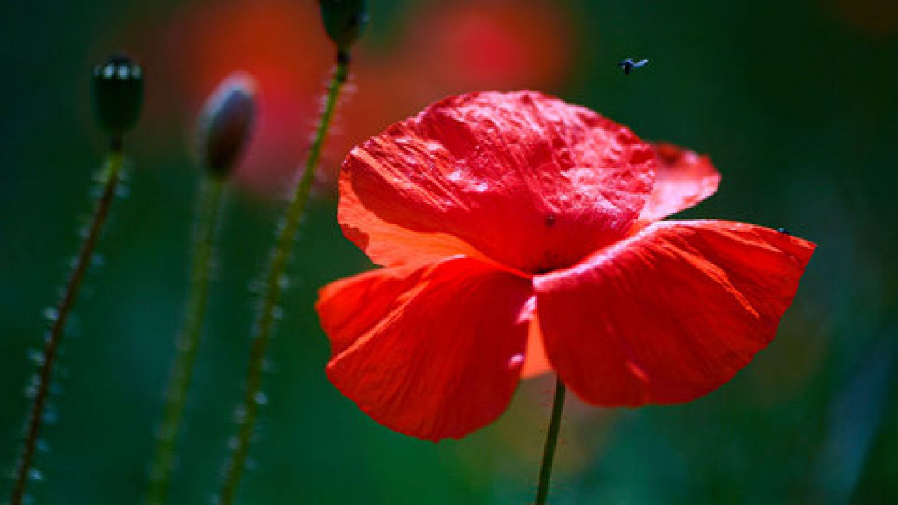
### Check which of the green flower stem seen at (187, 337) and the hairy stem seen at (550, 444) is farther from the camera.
the green flower stem

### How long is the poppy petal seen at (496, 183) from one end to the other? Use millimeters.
49 millimetres

